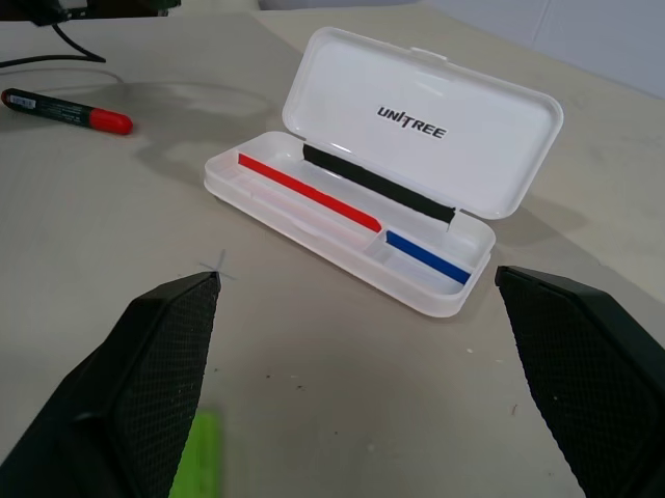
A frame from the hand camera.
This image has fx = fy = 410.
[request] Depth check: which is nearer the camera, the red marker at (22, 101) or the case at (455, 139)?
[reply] the case
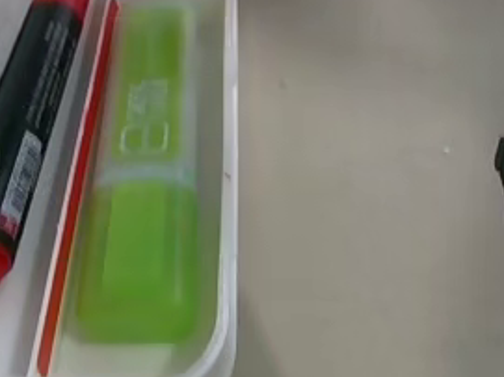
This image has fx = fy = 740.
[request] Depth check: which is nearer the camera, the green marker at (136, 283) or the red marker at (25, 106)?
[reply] the green marker
